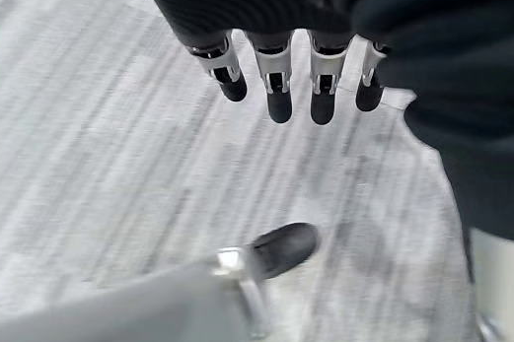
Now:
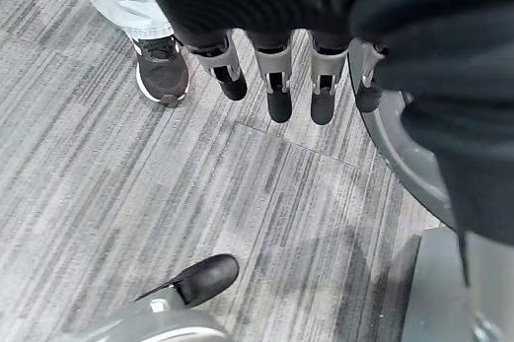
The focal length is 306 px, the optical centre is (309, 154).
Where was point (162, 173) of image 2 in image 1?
[232, 132]
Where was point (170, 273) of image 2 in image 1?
[244, 239]
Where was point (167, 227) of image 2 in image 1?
[239, 189]
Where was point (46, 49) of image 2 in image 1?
[112, 0]
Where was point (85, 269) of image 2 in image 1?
[156, 231]
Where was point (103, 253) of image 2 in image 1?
[174, 215]
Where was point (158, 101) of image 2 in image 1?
hidden
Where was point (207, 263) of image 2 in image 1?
[286, 231]
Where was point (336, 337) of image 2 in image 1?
[432, 323]
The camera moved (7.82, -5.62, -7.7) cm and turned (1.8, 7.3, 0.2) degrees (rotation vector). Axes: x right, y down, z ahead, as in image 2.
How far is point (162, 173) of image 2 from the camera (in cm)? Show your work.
In image 1: (232, 132)
Lens distortion: small
With the camera's turn undone = (232, 132) rotated by (-1.8, -7.3, -0.2) degrees = (189, 141)
Parallax in y = 141 - 173 = -32 px
Pixels from centre = 141 - 154 = -13 px
Depth = (focal length * move down - pixels from centre * move ahead) / parallax = (306 * (-5.62) - (-13) * (-7.7)) / (-32) = (-1719.72 - 100.1) / (-32) = -1819.82 / (-32) = 56.9 cm
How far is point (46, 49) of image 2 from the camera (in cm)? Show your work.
In image 1: (112, 0)
Lens distortion: small
With the camera's turn undone = (112, 0) rotated by (-1.8, -7.3, -0.2) degrees = (55, -2)
Parallax in y = -2 - 49 = -51 px
Pixels from centre = -2 - 154 = -156 px
Depth = (focal length * move down - pixels from centre * move ahead) / parallax = (306 * (-5.62) - (-156) * (-7.7)) / (-51) = (-1719.72 - 1201.2) / (-51) = -2920.92 / (-51) = 57.3 cm
